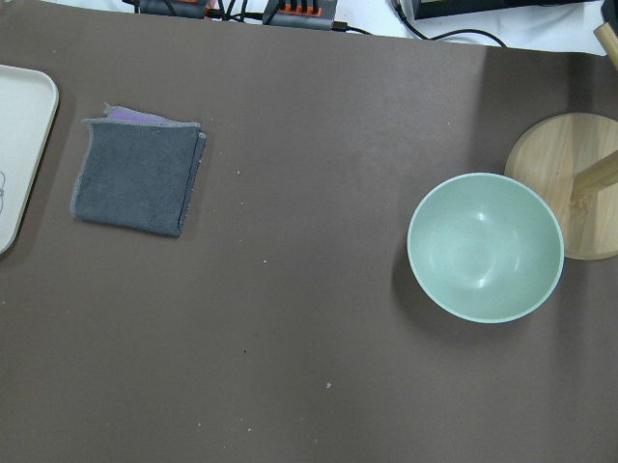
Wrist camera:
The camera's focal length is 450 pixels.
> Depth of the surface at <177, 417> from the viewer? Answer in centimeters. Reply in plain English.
44.1 centimetres, roughly.
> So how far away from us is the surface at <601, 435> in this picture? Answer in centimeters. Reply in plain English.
Roughly 40.7 centimetres.
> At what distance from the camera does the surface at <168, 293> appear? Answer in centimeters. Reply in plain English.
It's 46.4 centimetres away.
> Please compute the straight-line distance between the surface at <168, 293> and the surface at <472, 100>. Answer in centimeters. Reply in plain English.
It's about 38.0 centimetres.
